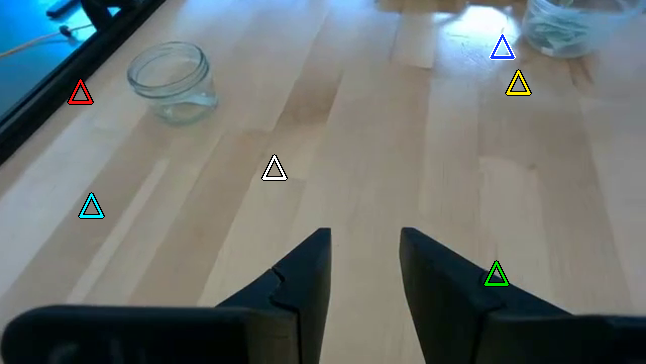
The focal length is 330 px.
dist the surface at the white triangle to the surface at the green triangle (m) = 0.195
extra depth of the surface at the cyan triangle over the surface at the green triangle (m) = 0.046
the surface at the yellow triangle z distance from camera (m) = 0.344
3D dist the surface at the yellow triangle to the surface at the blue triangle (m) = 0.066
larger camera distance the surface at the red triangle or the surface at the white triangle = surface at the red triangle
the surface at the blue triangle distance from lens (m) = 0.382
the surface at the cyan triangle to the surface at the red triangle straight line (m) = 0.170
